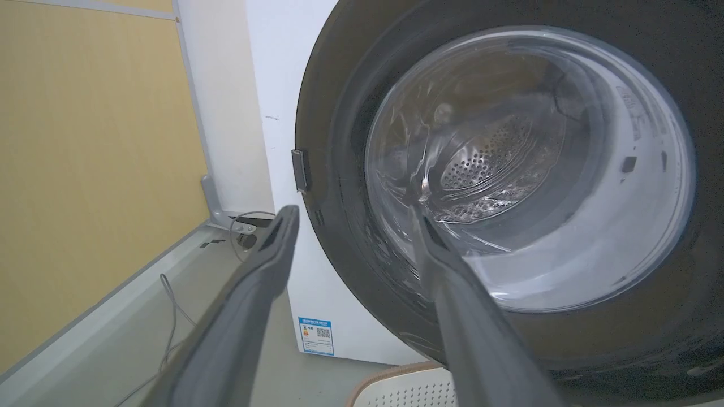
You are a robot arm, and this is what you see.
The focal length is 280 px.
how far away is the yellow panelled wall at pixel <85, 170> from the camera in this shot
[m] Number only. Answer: 0.643
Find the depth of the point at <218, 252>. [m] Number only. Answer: 1.018
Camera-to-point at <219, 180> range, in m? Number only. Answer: 1.070
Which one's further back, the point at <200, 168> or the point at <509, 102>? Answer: point at <200, 168>
